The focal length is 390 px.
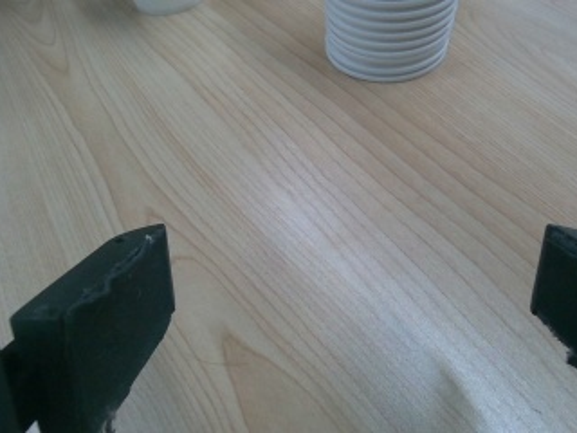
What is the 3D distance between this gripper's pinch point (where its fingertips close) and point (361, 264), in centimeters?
4.8

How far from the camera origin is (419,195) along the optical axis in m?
0.171

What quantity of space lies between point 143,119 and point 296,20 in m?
0.123

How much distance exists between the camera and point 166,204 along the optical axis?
18.7 cm

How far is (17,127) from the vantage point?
234 millimetres

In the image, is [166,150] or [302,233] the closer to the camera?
[302,233]

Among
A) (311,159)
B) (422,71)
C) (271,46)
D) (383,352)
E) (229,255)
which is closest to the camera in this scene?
(383,352)

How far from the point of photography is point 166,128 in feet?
0.711

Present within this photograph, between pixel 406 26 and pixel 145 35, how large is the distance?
181mm

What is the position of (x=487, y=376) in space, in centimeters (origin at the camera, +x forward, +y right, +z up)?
(12.7, 6.7, -5.4)

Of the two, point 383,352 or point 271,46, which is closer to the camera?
point 383,352

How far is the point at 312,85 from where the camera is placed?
223 mm

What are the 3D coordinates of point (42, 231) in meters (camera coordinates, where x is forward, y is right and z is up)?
(0.188, -0.112, -0.007)

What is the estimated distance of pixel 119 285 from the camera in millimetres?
73

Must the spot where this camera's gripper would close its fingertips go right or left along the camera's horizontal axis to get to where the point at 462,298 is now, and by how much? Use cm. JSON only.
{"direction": "right", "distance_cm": 4.9}

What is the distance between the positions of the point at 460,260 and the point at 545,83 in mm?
124

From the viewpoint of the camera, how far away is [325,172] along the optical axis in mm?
186

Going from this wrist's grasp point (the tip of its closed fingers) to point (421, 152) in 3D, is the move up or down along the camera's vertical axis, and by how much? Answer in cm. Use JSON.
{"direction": "up", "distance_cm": 3.7}

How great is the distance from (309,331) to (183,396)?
0.160 feet

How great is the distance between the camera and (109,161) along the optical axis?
208 mm

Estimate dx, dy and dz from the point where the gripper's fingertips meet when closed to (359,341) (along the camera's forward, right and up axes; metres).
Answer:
(0.028, 0.009, -0.039)

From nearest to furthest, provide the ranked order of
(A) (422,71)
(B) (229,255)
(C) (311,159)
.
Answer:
1. (B) (229,255)
2. (C) (311,159)
3. (A) (422,71)

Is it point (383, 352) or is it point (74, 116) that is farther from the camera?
point (74, 116)

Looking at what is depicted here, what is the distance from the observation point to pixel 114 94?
0.787 feet

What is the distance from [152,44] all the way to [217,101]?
3.25 inches

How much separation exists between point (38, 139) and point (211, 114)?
9.6 cm

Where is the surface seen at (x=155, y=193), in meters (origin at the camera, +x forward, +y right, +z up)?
(0.192, -0.063, 0.011)
